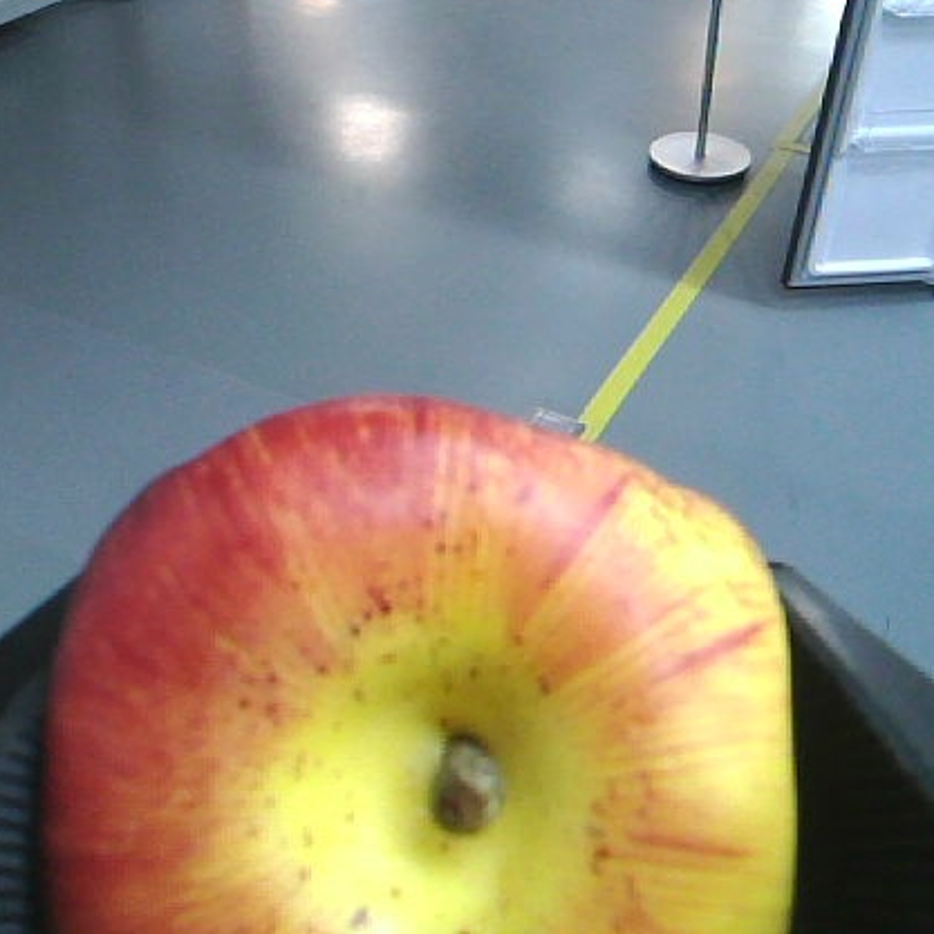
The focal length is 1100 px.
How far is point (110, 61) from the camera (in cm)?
355.4
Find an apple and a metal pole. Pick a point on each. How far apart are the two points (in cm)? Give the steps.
Apple: at (415, 666), depth: about 8.7 cm
Metal pole: at (699, 155), depth: about 293.6 cm
Gap in the image plane: about 87.7 cm
Depth gap = 293.6 - 8.7 = 284.9 cm
Total distance = sqrt(gap in the image plane^2 + depth gap^2) = sqrt(87.7^2 + 284.9^2) = 298.1 cm
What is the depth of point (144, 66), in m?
3.524
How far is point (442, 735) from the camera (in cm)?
9.0
